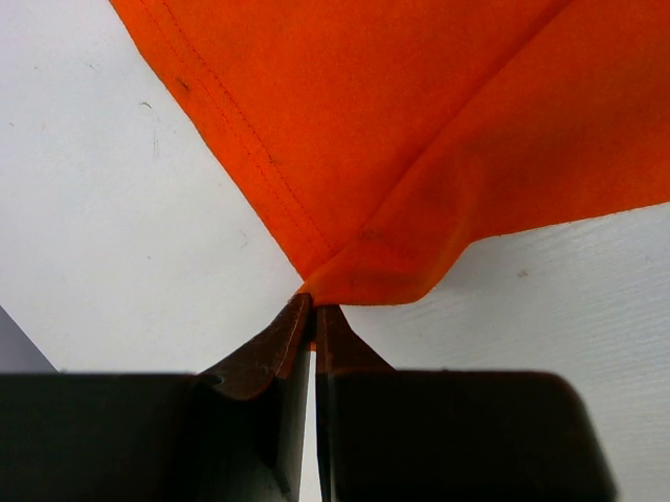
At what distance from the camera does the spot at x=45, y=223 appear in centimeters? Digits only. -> 21.3
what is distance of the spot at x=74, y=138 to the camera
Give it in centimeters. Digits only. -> 18.2
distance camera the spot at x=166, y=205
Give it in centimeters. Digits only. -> 18.2
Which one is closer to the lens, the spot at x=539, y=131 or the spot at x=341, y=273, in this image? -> spot at x=539, y=131
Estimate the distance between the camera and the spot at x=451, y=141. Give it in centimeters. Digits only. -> 12.3
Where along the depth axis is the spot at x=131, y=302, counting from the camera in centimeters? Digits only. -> 21.9
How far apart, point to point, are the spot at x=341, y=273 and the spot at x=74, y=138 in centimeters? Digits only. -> 13.7
